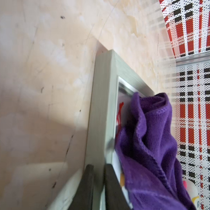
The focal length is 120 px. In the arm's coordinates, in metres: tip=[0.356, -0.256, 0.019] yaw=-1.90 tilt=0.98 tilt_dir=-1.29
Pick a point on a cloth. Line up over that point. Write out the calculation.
Cloth: at (150, 145)
Going straight down, the gripper lands at: (97, 170)
Gap right in the image: about 0.053 m
Gap up in the image: about 0.011 m
Image right, in the arm's axes = (cos(yaw), sin(yaw)) = (cos(-1.90), sin(-1.90)) = (-0.323, -0.946)
Image up, in the arm's axes = (-sin(yaw), cos(yaw)) = (0.946, -0.323)
Move = gap right * image right + gap up * image up = 0.053 * (-0.323, -0.946) + 0.011 * (0.946, -0.323) = (-0.007, -0.054) m
Target = tip + move = (0.356, -0.256) + (-0.007, -0.054) = (0.349, -0.310) m
Length of the move = sqrt((-0.007)^2 + (-0.054)^2) = 0.054 m
Lined up to begin with (within 0.02 m)? 0.054 >= 0.02, so no
